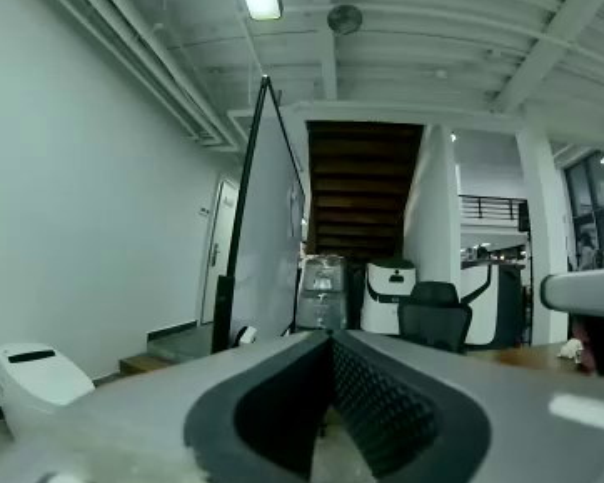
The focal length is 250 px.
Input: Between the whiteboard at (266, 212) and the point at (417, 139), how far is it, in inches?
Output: 90.3 inches
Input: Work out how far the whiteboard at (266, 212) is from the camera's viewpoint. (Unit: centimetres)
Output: 81.0 centimetres
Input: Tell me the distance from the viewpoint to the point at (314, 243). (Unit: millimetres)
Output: 3620 millimetres
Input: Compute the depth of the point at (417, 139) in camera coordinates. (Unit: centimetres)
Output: 237.3 centimetres
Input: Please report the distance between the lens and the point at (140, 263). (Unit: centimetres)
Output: 220.4 centimetres
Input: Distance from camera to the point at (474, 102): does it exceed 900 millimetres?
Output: yes
